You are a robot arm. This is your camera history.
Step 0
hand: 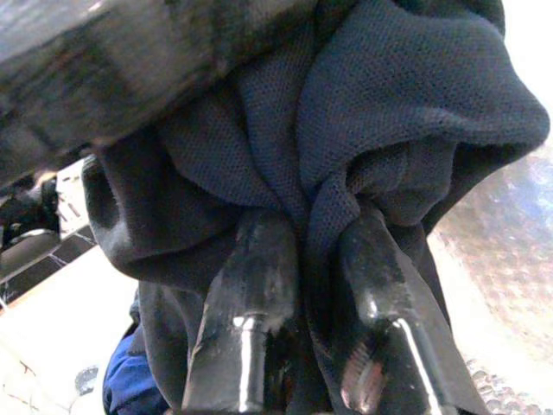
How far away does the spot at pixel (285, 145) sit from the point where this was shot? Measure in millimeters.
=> Around 71 mm
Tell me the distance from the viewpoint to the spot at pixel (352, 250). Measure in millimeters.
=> Around 64 mm
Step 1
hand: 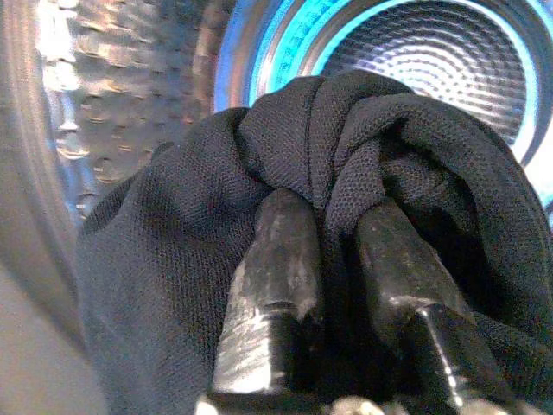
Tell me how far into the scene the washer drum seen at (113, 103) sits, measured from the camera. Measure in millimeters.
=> Around 345 mm
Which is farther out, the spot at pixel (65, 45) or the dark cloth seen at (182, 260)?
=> The spot at pixel (65, 45)
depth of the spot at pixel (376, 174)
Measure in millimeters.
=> Around 73 mm
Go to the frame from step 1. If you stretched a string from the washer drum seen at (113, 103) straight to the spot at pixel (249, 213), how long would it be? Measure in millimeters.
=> Around 314 mm
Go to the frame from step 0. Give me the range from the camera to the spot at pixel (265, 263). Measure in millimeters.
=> Around 61 mm
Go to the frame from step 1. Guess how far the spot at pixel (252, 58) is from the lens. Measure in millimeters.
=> Around 523 mm
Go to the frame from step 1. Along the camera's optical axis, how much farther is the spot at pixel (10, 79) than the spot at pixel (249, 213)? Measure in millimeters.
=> Around 184 mm
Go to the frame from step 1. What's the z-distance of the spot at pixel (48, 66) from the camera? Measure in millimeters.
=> Around 288 mm
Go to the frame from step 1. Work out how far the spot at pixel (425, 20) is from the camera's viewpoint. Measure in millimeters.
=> Around 464 mm
